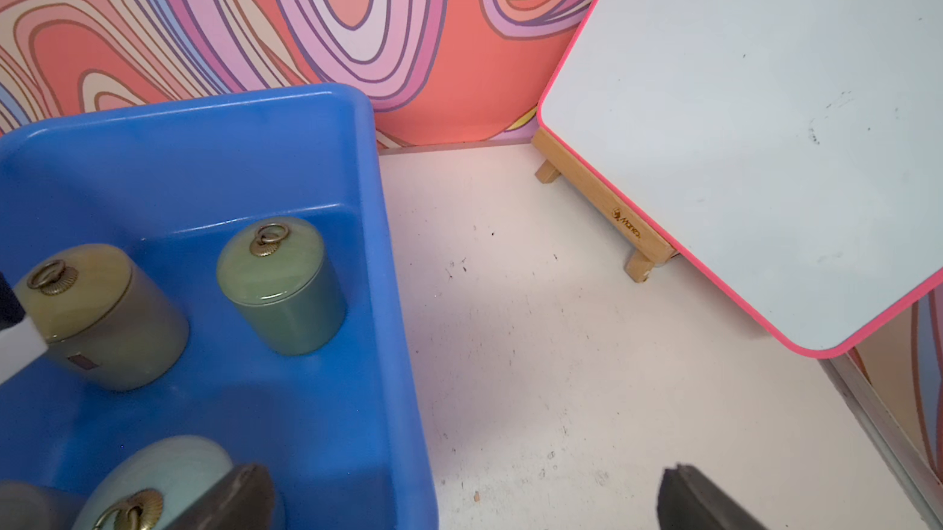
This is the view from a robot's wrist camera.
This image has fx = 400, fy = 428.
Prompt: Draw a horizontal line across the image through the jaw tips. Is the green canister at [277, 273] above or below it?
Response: The green canister at [277, 273] appears above the jaw tips in the image.

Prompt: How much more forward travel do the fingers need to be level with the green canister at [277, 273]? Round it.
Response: 20 centimeters along the approach axis.

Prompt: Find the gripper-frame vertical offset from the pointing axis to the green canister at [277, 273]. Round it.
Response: Move 6 centimeters down.

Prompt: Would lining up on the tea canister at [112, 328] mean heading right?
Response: No.

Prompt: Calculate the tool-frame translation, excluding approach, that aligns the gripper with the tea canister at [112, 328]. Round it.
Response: Move the gripper 27 centimeters left and 9 centimeters down.

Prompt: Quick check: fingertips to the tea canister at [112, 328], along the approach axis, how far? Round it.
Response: Roughly 18 centimeters.

